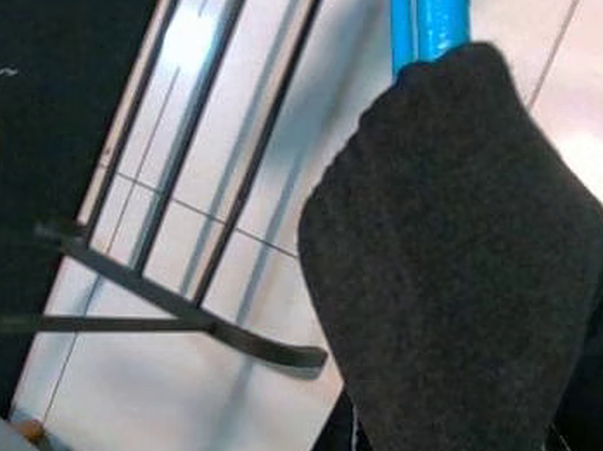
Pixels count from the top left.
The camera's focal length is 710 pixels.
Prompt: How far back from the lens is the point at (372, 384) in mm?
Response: Roughly 70 mm.

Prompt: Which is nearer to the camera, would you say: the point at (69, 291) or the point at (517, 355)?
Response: That's the point at (517, 355).

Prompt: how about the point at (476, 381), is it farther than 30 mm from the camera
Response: Yes.

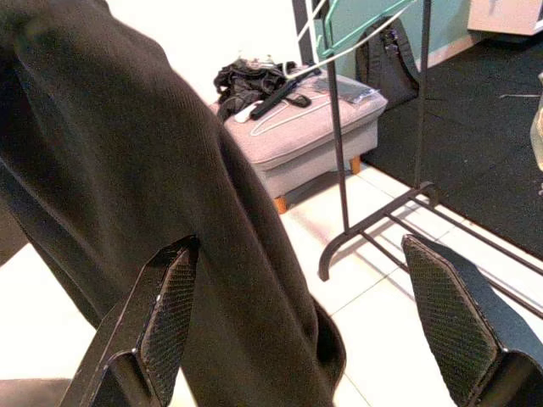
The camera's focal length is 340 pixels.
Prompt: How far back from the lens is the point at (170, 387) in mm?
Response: Roughly 77 mm.

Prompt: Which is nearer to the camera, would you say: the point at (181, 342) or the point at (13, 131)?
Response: That's the point at (181, 342).

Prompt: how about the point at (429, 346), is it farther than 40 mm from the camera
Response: Yes.

